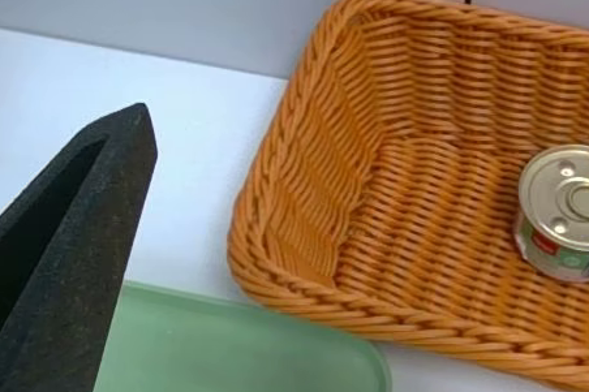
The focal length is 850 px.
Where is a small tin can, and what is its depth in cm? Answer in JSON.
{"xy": [581, 189], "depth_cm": 44.1}
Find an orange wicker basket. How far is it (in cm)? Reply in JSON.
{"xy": [442, 87], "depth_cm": 48.3}
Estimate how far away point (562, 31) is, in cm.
45.5
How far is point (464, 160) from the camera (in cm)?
49.5
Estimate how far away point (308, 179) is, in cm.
42.2
